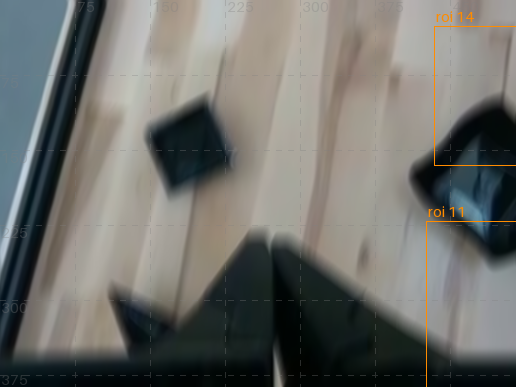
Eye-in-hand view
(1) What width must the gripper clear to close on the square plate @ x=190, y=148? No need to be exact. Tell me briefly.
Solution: The square plate @ x=190, y=148: about 59 millimeters.
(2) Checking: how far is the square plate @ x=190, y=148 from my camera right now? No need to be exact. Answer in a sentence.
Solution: I'd estimate 398 millimeters.
